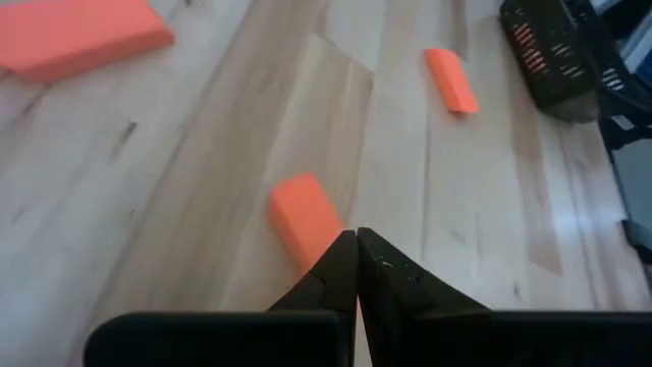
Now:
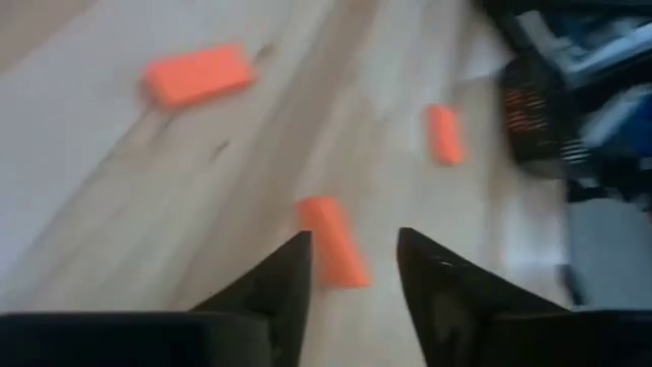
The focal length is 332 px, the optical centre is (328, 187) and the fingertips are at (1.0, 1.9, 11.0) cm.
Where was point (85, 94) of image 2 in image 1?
out of view
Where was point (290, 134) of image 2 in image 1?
[239, 102]
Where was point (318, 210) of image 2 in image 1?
[289, 199]
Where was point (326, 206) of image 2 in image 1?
[302, 191]
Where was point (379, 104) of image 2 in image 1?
[361, 55]
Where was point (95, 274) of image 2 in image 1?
out of view
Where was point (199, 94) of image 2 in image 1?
[67, 54]
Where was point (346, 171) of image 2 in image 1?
[328, 142]
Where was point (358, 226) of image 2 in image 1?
[354, 212]
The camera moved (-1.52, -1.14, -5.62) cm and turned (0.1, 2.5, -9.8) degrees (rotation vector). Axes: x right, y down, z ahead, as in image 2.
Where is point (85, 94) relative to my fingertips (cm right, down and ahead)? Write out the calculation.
Match in image 1: out of view, so can't triangulate
Depth by eye ≈ 13.7 cm
Right of the camera ≈ -10.2 cm
Down from the camera ≈ -3.9 cm
From the fingertips = (right, down, depth) − fingertips = (-10.2, -3.9, 13.7) − (1.0, 1.9, 11.0) = (-11.2, -5.8, 2.7) cm
Is that point where the fingertips would close? no
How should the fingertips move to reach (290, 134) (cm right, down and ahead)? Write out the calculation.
Match in image 1: (239, 102)
Lens distortion: small
Corrected for the turn = (239, 102) rotated by (-0.1, -2.5, 9.8) degrees = (239, 86)
Disparity in x = 239 − 290 = -51 px
Pixels from centre = 239 − 328 = -89 px
Depth = (focal length × move right − pixels from centre × move ahead) / disparity = (332 × (-1.52) − (-89) × (-5.62)) / (-51) = (-504.64 − 500.18) / (-51) = -1004.82 / (-51) = 19.7 cm
Right of the camera = (x − centre x) × depth / focal length = (290 − 328) × 19.7 / 332 = -2.3 cm
Down from the camera = (y − centre y) × depth / focal length = (134 − 187) × 19.7 / 332 = -3.1 cm
From the fingertips = (right, down, depth) − fingertips = (-2.3, -3.1, 19.7) − (1.0, 1.9, 11.0) = (-3.3, -5.0, 8.7) cm
Is that point where the fingertips would close? no
